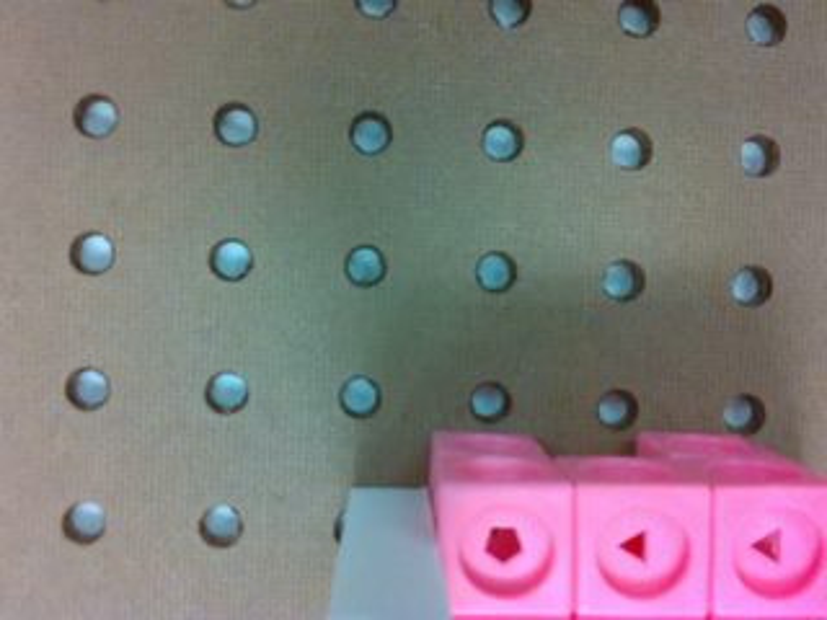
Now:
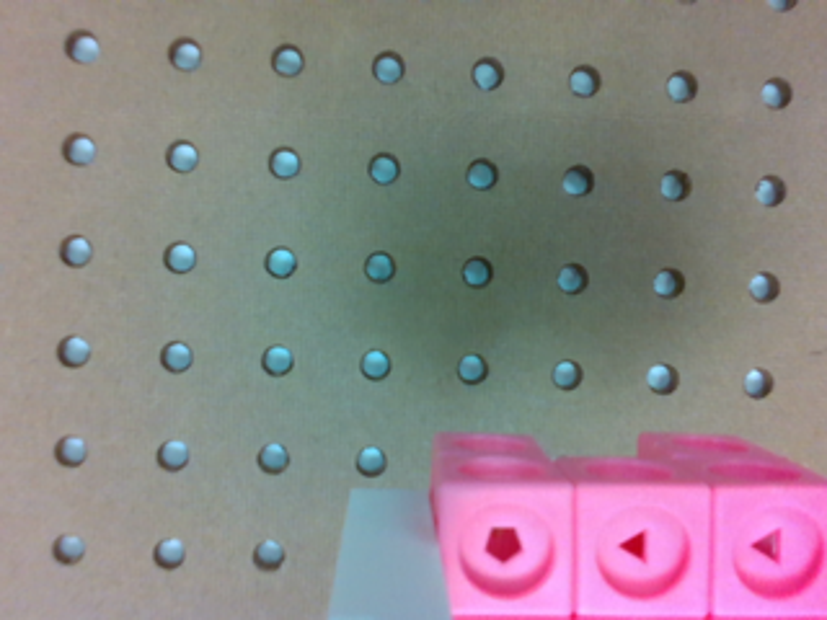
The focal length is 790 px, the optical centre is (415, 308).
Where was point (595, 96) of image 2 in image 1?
[653, 36]
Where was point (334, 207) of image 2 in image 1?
[303, 185]
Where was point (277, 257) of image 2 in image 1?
[226, 252]
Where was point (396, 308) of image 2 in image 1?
[388, 321]
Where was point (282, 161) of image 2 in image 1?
[233, 122]
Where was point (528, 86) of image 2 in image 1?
[564, 21]
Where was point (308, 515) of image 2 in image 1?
[269, 601]
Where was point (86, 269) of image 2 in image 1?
out of view
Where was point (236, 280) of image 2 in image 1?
[170, 283]
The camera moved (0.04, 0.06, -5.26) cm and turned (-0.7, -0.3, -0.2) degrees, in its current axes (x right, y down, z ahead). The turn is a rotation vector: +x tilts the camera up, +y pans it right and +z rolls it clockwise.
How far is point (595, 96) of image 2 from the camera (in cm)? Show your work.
Same point in image 1: (653, 36)
Lens distortion: small
Corrected for the turn = (653, 36) rotated by (0.7, 0.3, 0.2) degrees = (660, 26)
Shift in y = 26 - 96 = -70 px
Pixels from centre = 26 - 308 = -282 px
Depth = (focal length * move down - pixels from centre * move ahead) / shift = (790 * 0.06 - (-282) * (-5.26)) / (-70) = (47.4 - 1483.32) / (-70) = -1435.92 / (-70) = 20.5 cm
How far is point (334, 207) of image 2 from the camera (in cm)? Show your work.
Same point in image 1: (303, 185)
Lens distortion: small
Corrected for the turn = (303, 185) rotated by (0.7, 0.3, 0.2) degrees = (307, 175)
Shift in y = 175 - 207 = -32 px
Pixels from centre = 175 - 308 = -133 px
Depth = (focal length * move down - pixels from centre * move ahead) / shift = (790 * 0.06 - (-133) * (-5.26)) / (-32) = (47.4 - 699.58) / (-32) = -652.18 / (-32) = 20.4 cm
